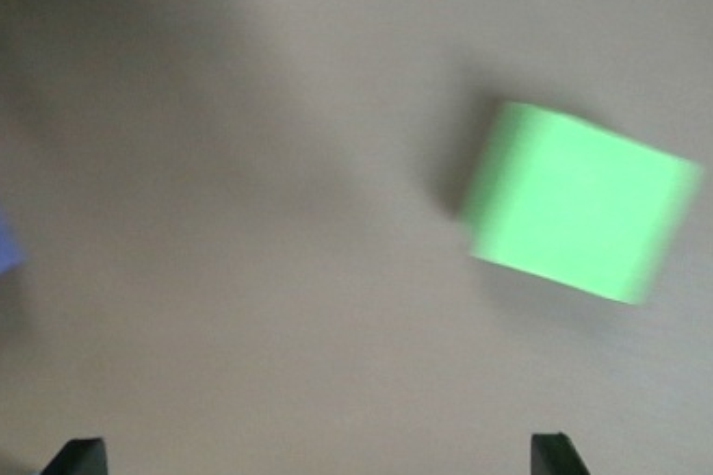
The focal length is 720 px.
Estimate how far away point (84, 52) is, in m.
0.318
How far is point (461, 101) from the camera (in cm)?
31.8
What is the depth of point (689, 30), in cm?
31.2
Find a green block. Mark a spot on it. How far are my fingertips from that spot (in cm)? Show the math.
Where the fingertips would meet: pixel (321, 446), depth: about 16.4 cm
Green block: pixel (576, 205), depth: about 26.5 cm
Forward = object depth - fingertip depth = 26.5 - 16.4 = 10.1 cm
Right of the fingertips: about 8.7 cm
Down from the fingertips: about -5.2 cm
Straight-line distance = sqrt(forward^2 + right^2 + down^2) = sqrt(10.1^2 + 8.7^2 + (-5.2)^2) = 14.3 cm
